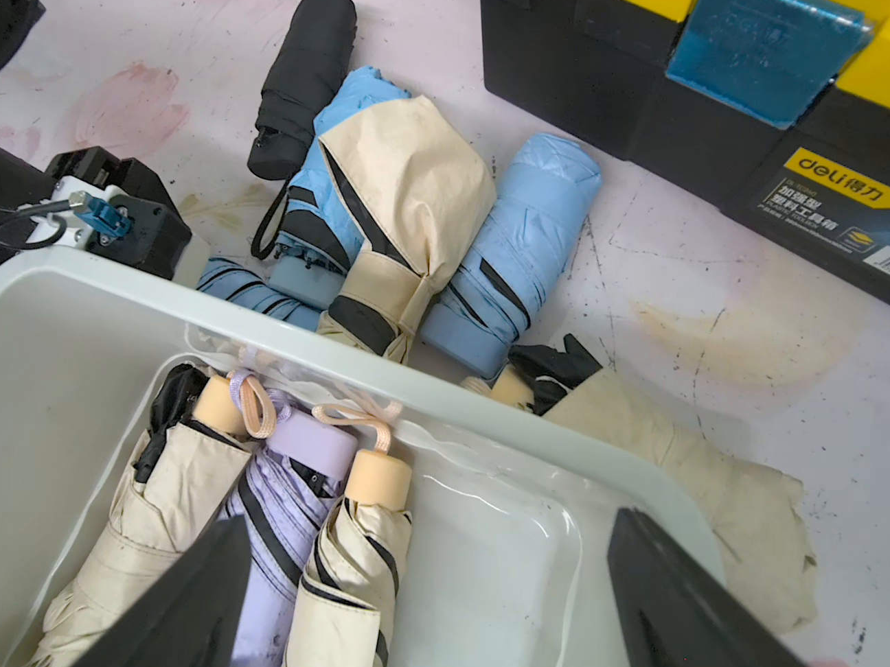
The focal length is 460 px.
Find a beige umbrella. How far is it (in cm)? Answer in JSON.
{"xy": [341, 637], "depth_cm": 19.9}
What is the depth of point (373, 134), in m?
0.24
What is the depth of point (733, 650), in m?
0.06
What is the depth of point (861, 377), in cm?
27.6
